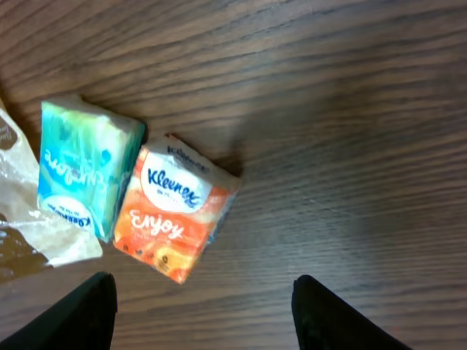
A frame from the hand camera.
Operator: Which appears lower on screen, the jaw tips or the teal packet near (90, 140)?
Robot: the jaw tips
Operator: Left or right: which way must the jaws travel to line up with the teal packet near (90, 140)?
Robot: left
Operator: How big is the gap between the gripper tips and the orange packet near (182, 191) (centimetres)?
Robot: approx. 7.0 centimetres
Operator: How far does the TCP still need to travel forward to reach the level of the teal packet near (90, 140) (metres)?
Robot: approx. 0.086 metres
